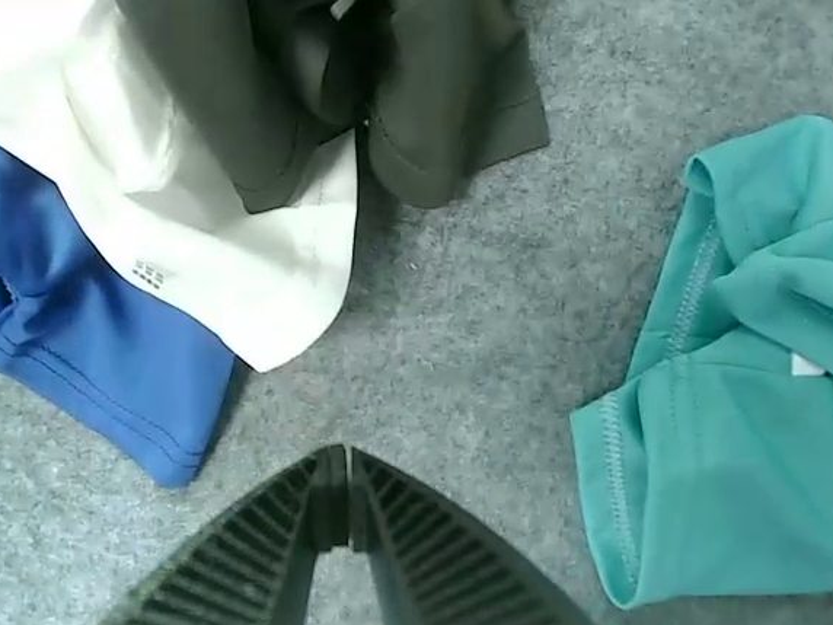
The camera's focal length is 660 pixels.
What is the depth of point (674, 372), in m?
0.230
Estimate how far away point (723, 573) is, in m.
0.227
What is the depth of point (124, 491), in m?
0.265
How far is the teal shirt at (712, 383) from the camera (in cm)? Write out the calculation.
Physical size ≈ 15.7 cm
Opposite edges: (712, 147), (712, 595)
Size in pixels = 595 − 147 = 448 px
Distance = focal length × physical size / size in pixels = 660 × 15.7 / 448 = 23.1 cm
